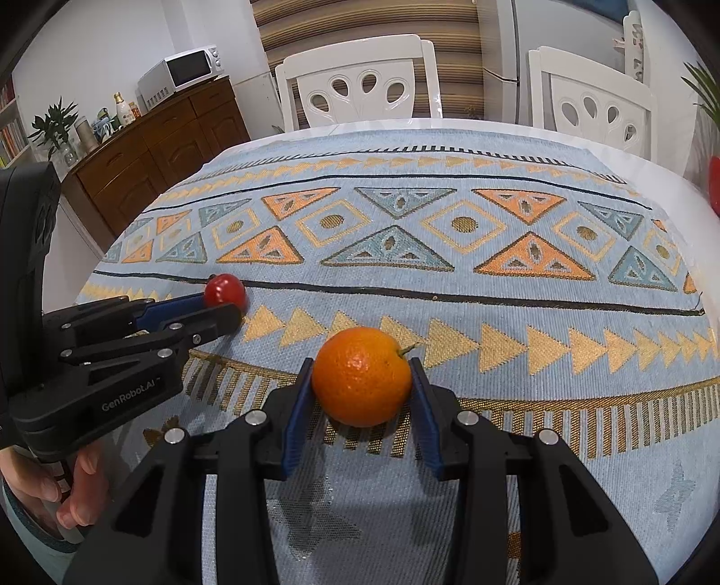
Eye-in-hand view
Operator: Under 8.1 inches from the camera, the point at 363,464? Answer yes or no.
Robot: Yes
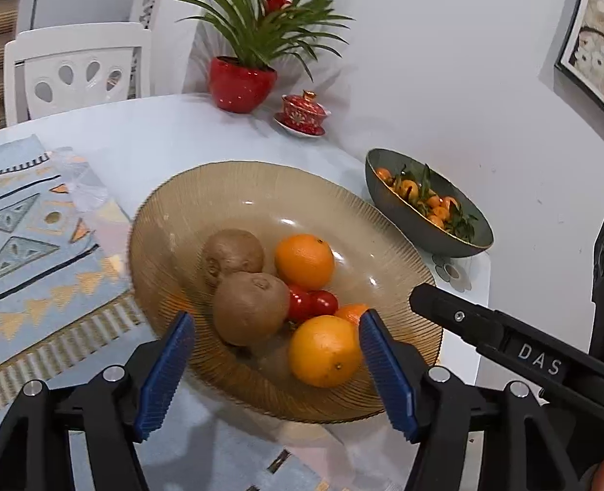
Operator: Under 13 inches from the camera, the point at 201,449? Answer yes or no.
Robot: Yes
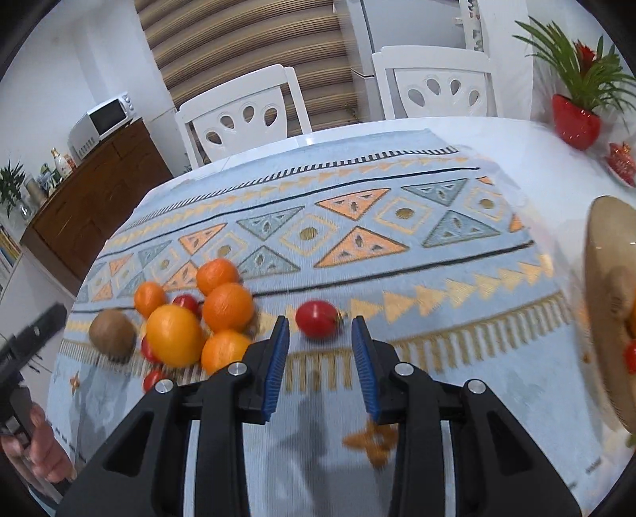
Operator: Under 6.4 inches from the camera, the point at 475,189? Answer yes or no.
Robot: No
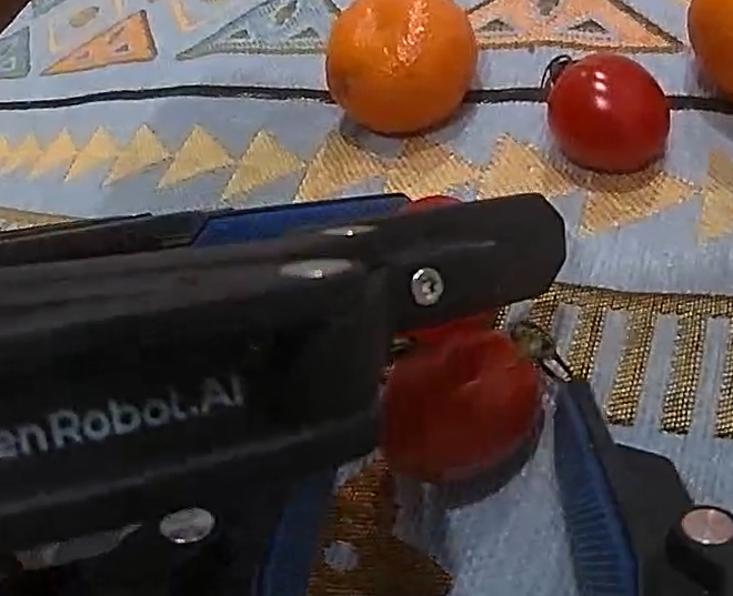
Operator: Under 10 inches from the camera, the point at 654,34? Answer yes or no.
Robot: Yes
